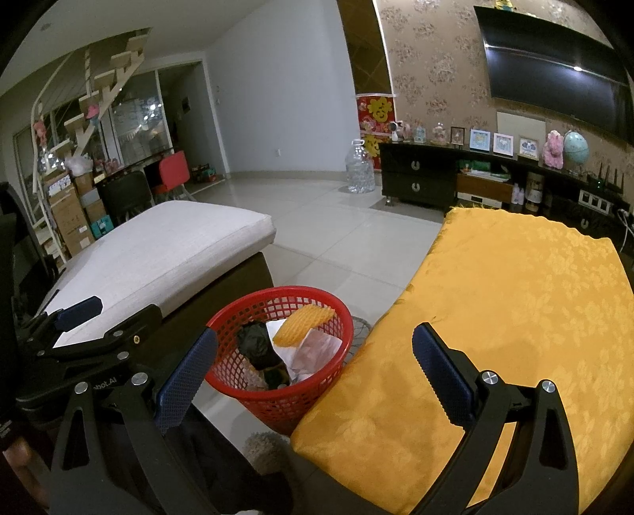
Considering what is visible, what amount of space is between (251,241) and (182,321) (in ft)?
0.87

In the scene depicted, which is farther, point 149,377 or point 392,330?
point 392,330

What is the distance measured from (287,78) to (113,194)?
203.8 cm

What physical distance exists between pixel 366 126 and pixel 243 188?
158.2 cm

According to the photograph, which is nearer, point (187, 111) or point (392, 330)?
point (392, 330)

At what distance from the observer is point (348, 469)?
154mm

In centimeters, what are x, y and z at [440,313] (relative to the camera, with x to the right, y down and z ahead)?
(16.7, 7.0, 28.9)

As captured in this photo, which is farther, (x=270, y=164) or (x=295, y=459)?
(x=270, y=164)

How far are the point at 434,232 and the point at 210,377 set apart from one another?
1268mm

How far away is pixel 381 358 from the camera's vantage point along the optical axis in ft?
0.84

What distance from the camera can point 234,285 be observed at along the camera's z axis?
2.034 ft

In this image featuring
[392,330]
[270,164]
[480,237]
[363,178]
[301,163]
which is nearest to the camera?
[392,330]

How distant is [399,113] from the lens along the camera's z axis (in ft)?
5.04

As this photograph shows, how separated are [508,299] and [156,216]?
41.86 inches

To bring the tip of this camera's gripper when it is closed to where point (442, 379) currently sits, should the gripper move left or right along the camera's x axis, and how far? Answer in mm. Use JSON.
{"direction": "right", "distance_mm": 49}

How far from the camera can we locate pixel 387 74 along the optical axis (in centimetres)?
138.7

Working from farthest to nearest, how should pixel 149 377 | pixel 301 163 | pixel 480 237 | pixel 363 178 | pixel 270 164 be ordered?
pixel 270 164 > pixel 301 163 > pixel 363 178 > pixel 480 237 > pixel 149 377

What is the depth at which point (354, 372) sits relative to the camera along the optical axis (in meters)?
0.24

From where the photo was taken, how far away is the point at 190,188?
11.541 feet

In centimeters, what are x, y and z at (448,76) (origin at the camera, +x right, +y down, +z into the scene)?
(91.8, -126.7, 112.4)

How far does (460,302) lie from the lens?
0.30m

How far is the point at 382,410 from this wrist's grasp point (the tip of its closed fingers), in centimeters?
14.6

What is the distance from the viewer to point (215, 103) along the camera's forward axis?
2.88 meters

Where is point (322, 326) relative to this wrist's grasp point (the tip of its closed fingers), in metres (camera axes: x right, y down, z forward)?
(0.009, 0.052, 0.192)

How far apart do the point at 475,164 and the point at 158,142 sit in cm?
366.6

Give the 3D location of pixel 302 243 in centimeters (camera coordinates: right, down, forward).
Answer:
(-7.0, -9.5, 133.8)

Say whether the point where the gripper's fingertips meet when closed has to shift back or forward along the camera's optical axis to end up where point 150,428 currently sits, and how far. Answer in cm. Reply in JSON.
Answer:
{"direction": "back", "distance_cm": 8.7}
